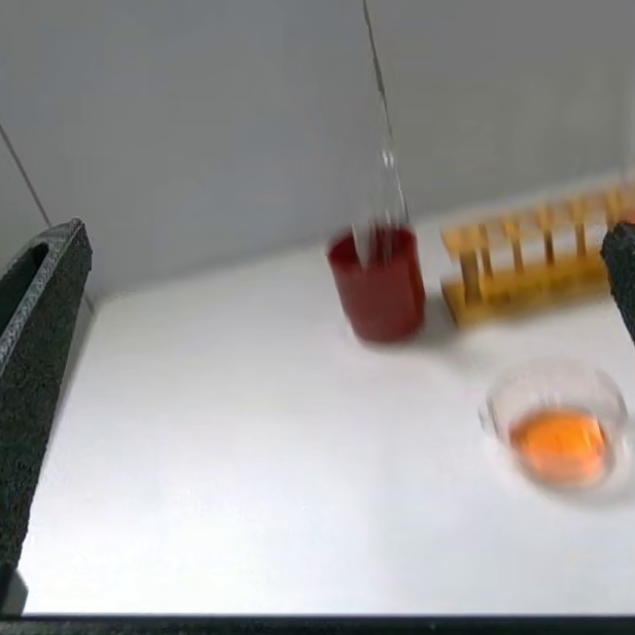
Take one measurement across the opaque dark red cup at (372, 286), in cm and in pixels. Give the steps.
True span ≈ 7.3 cm
Opposite edges: (338, 292), (421, 278)
Span in pixels = √((421 − 338)² + (292 − 278)²) = 84 px
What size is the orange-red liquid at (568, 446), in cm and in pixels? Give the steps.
True span ≈ 6.0 cm
Opposite edges: (512, 446), (606, 446)
Span in pixels = 606 − 512 = 94 px
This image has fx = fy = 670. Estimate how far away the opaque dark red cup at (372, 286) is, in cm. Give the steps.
Depth = focal length × true span / span in pixels = 670 × 7.3 / 84 = 58.2 cm
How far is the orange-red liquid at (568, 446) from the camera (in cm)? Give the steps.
Depth = focal length × true span / span in pixels = 670 × 6.0 / 94 = 42.8 cm
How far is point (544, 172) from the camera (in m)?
0.762
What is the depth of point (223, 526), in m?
0.481
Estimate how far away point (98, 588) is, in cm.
46.4
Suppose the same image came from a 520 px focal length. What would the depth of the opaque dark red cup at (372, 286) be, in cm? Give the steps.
Depth = focal length × true span / span in pixels = 520 × 7.3 / 84 = 45.2 cm
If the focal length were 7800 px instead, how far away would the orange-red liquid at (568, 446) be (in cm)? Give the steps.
Depth = focal length × true span / span in pixels = 7800 × 6.0 / 94 = 497.9 cm
